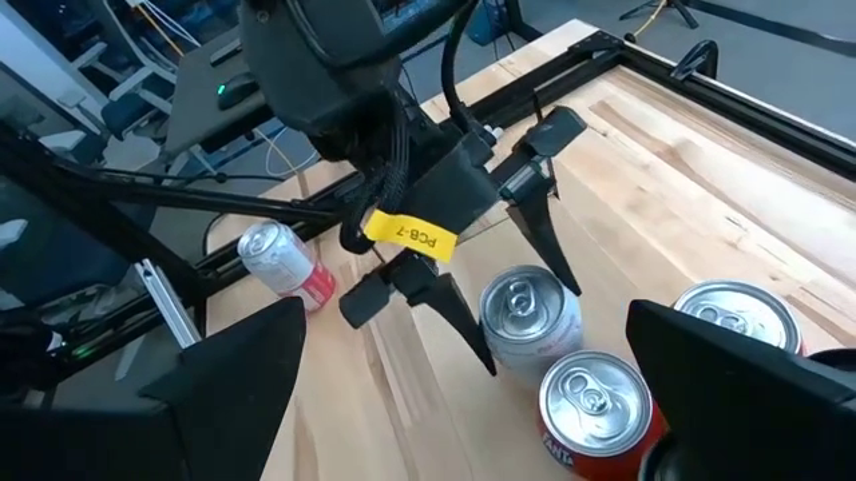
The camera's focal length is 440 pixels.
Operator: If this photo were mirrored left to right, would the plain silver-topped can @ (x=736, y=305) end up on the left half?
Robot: yes
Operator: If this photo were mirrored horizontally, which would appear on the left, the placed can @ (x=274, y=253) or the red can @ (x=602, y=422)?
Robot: the red can
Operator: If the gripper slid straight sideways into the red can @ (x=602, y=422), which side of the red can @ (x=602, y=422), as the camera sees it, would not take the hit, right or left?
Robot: right
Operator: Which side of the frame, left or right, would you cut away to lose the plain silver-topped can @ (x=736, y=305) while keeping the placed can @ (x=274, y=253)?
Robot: right
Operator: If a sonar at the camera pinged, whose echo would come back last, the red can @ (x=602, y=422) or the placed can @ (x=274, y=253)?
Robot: the placed can
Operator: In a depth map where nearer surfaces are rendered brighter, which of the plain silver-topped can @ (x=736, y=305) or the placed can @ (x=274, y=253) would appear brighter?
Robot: the plain silver-topped can
